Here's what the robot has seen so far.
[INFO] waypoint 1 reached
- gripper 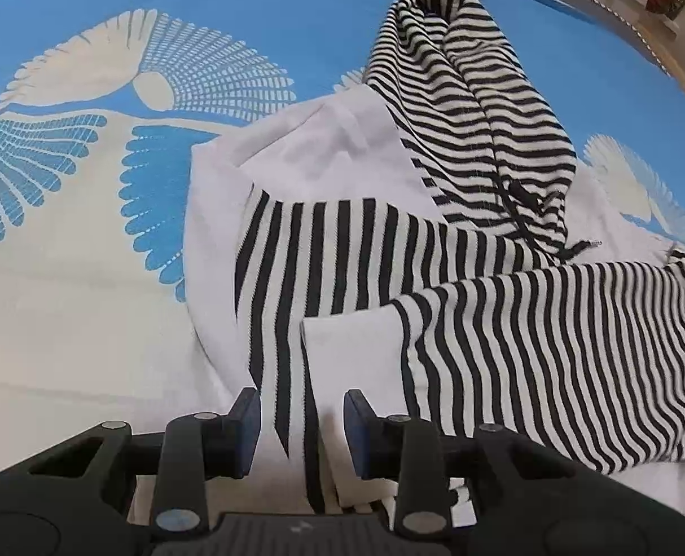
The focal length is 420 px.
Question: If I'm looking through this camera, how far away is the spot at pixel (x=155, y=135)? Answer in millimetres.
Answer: 268

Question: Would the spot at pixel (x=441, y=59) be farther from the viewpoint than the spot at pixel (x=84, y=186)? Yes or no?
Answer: yes

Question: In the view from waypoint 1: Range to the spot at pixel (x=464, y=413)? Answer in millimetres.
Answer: 229

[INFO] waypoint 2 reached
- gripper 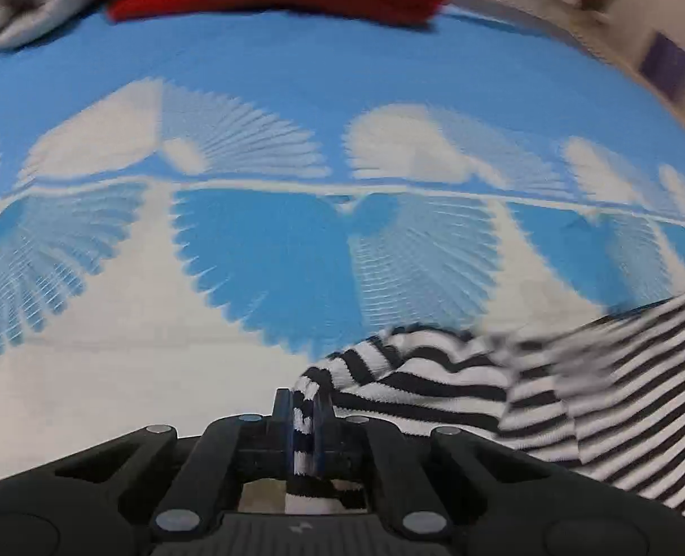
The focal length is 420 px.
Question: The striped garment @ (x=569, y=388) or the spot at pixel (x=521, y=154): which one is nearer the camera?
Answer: striped garment @ (x=569, y=388)

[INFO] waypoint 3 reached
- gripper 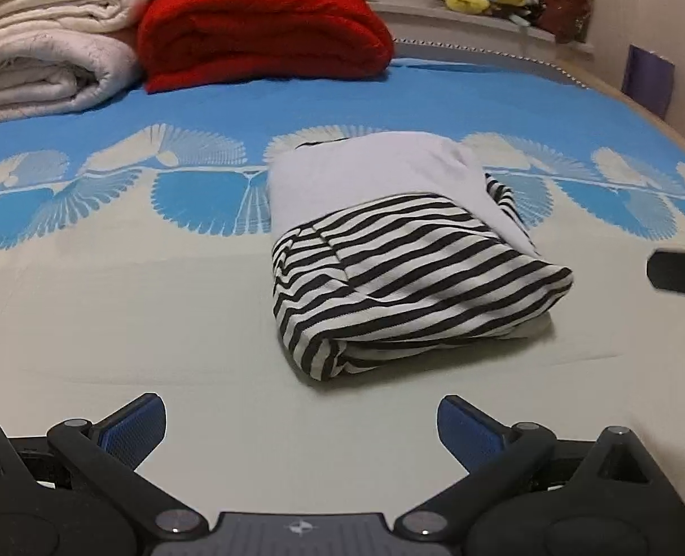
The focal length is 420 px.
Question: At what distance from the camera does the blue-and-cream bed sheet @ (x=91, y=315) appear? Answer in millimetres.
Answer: 332

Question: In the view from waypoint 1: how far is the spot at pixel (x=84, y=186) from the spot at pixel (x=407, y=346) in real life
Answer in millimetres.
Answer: 229

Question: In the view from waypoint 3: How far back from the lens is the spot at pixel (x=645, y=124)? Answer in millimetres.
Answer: 926

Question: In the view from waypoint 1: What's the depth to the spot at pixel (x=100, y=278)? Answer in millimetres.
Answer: 215

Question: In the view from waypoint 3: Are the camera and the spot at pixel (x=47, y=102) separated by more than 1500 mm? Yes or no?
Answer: no

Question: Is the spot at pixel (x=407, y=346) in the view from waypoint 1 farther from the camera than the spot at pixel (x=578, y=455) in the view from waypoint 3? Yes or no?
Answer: yes

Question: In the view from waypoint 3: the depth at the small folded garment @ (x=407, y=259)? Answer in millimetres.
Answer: 304

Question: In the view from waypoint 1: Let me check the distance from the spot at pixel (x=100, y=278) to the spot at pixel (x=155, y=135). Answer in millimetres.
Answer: 116

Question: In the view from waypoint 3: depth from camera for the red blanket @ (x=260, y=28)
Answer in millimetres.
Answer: 744

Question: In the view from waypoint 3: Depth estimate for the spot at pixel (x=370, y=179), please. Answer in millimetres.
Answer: 372

